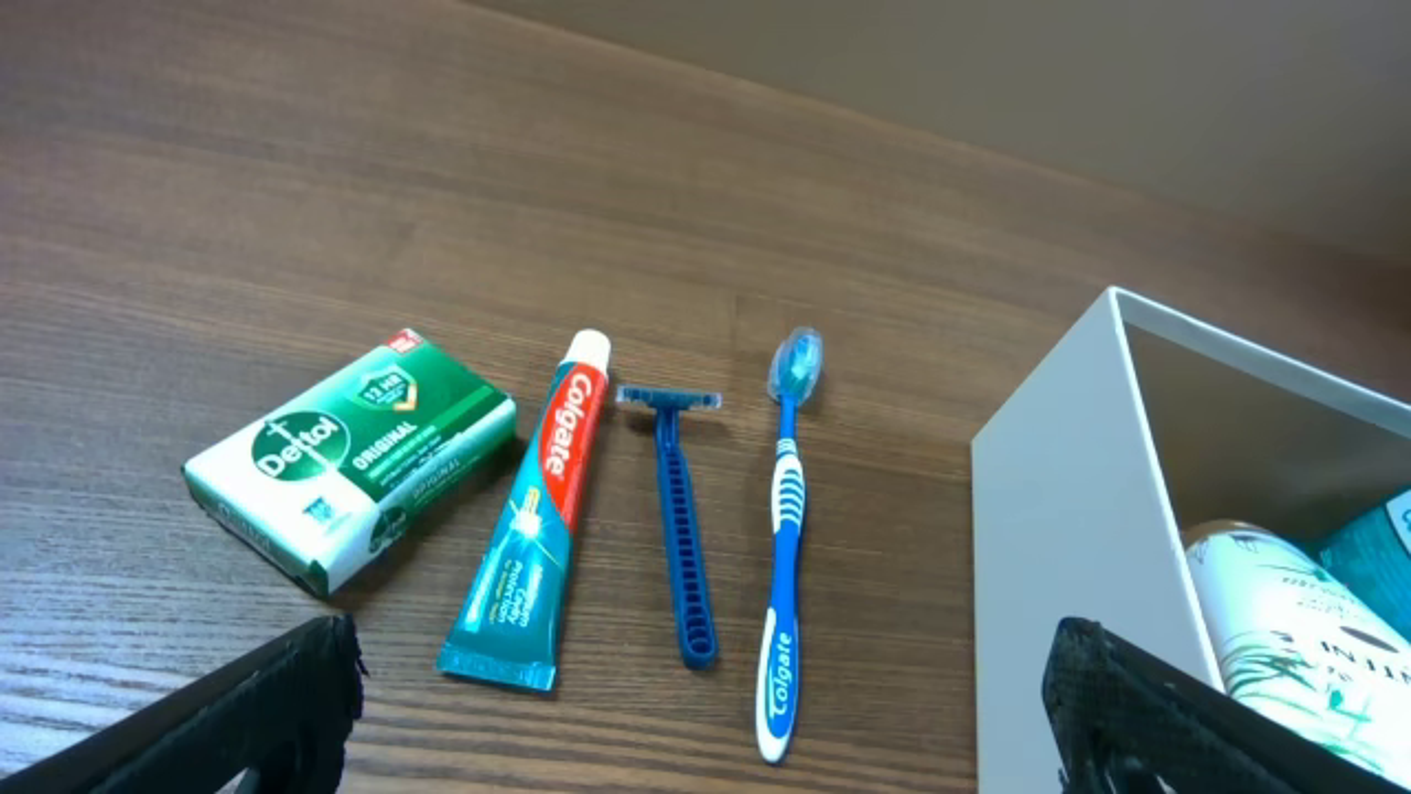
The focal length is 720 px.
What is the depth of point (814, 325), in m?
0.381
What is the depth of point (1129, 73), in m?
0.582
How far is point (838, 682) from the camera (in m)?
0.248
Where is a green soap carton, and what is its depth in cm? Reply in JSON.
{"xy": [316, 484], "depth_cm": 21.3}
